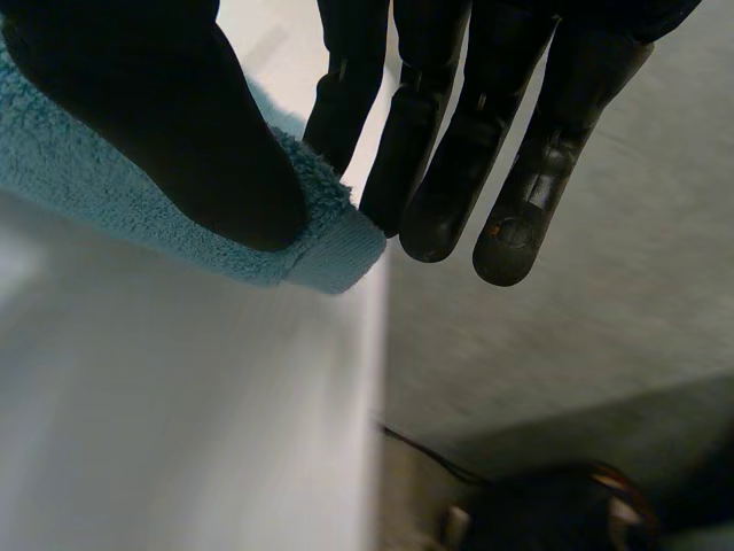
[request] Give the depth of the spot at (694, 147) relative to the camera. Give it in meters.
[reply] around 0.585 meters
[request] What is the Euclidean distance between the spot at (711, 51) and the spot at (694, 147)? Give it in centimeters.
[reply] around 11.9 centimeters
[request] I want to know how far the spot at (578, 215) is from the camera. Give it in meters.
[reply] around 0.689 meters
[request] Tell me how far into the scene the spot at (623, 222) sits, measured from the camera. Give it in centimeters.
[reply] around 67.5 centimeters
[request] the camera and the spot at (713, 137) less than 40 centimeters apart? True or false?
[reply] false
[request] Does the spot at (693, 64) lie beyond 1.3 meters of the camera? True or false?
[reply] false
